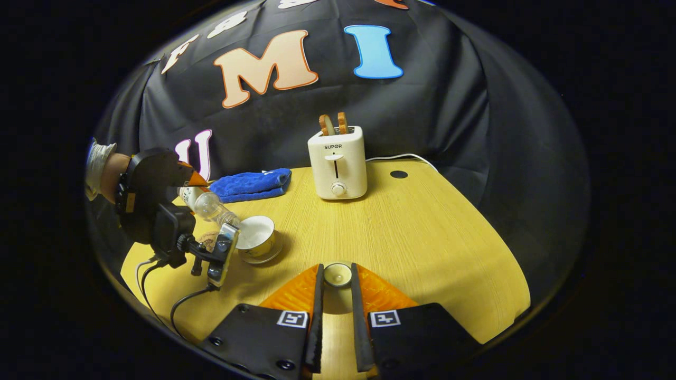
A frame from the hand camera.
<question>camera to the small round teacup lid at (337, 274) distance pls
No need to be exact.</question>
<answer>Approximately 13 centimetres.</answer>
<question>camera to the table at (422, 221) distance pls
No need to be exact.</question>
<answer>Approximately 30 centimetres.</answer>
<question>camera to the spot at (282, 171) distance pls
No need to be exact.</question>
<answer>Approximately 57 centimetres.</answer>
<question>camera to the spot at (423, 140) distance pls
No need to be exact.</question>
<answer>Approximately 51 centimetres.</answer>
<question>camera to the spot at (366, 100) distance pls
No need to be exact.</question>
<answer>Approximately 47 centimetres.</answer>
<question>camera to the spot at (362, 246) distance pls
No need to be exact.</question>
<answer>Approximately 27 centimetres.</answer>
